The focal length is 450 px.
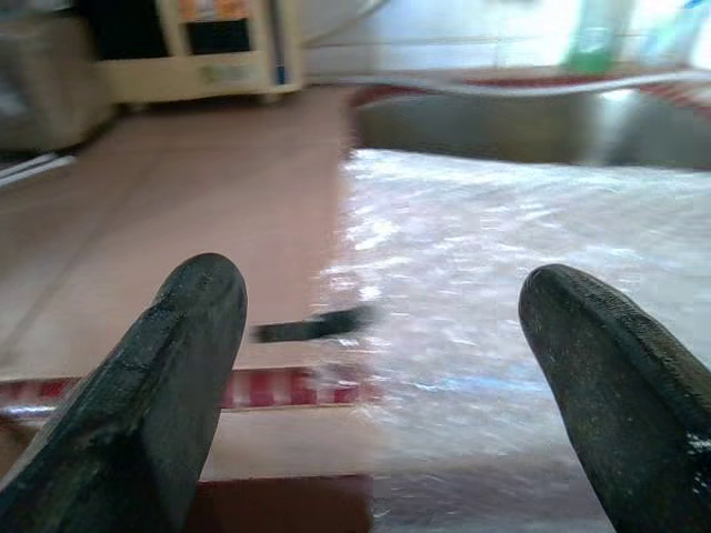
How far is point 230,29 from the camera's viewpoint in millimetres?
463

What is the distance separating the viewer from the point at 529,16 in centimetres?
62.8

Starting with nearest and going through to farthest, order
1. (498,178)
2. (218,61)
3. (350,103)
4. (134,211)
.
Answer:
(498,178) < (134,211) < (218,61) < (350,103)

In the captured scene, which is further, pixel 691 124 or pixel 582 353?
pixel 691 124

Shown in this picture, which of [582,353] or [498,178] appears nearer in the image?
[582,353]

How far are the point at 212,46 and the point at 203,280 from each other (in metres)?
0.47

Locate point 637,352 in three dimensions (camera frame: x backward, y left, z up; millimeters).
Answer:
(-68, -43, -13)

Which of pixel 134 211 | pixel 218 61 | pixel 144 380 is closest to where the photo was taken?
pixel 144 380

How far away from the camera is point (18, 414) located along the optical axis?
8.45 inches

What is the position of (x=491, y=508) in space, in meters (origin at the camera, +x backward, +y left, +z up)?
(-0.245, -0.073, -0.133)

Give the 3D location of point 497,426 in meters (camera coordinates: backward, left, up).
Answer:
(-0.197, -0.061, -0.071)

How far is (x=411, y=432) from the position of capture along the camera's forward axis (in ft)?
0.64

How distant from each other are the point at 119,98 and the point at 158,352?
1.754ft

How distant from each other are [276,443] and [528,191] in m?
0.21

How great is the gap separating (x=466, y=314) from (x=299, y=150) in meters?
0.28

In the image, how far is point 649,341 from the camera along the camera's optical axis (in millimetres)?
69

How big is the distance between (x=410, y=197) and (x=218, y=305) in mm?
212

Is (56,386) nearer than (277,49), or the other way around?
(56,386)

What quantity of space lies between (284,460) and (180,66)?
0.44m

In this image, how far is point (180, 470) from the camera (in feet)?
0.22

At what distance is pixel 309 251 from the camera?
0.974 ft

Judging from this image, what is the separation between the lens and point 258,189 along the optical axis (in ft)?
1.22

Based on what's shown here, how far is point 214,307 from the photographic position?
0.08 meters
